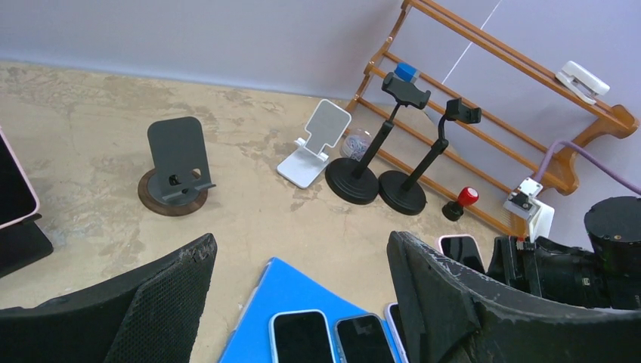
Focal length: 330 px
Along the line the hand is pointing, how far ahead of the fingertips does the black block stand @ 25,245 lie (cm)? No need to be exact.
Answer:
11 cm.
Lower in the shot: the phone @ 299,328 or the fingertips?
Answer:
The phone @ 299,328.
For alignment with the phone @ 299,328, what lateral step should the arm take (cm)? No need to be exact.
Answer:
Left: 2 cm.
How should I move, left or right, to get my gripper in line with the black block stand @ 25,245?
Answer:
Left.
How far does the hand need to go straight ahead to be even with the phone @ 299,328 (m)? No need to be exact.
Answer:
0.05 m.
